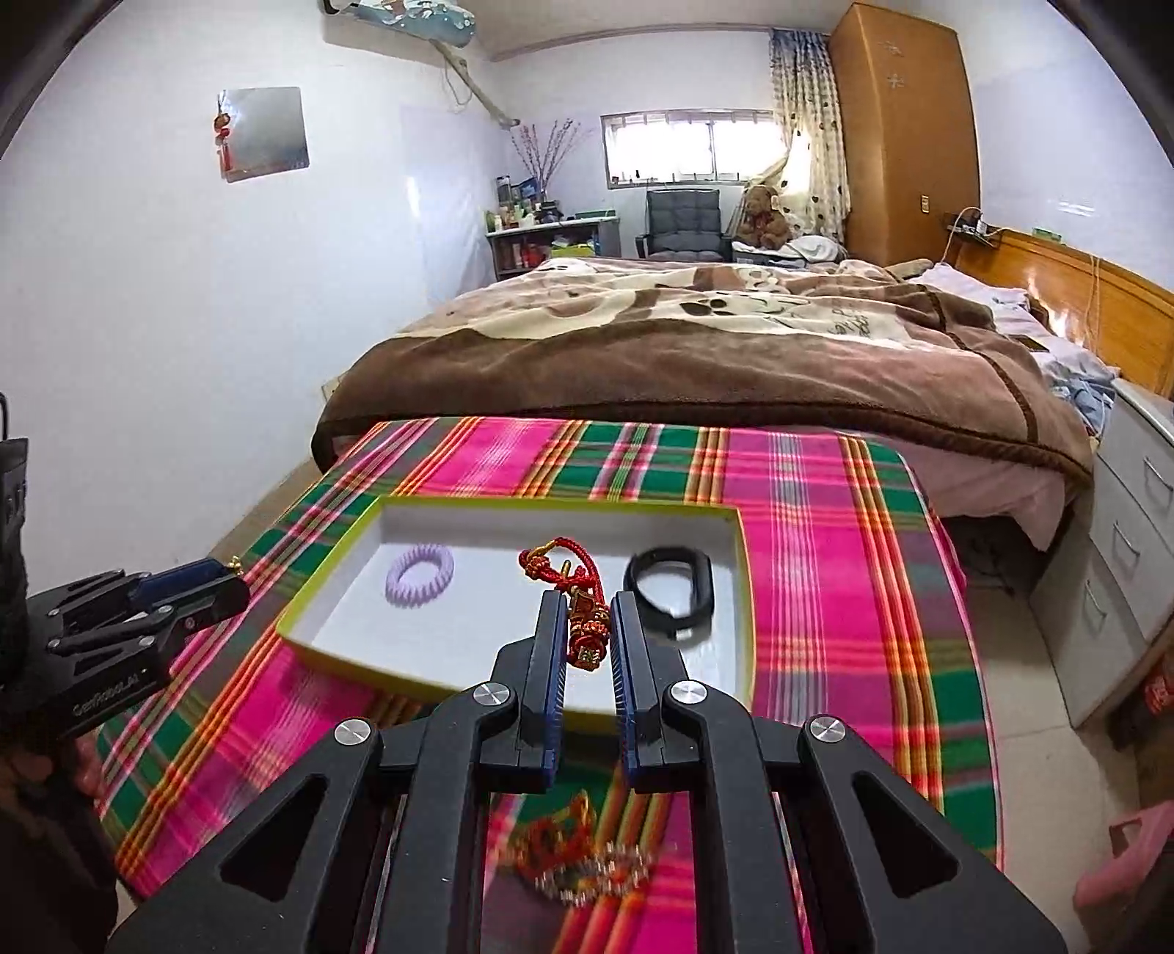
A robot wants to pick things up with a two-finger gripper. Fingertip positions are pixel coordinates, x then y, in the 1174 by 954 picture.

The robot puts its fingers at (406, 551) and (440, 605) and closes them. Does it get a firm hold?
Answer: Yes

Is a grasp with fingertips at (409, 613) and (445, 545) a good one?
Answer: Yes

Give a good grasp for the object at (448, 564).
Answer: [[375, 600], [467, 555]]

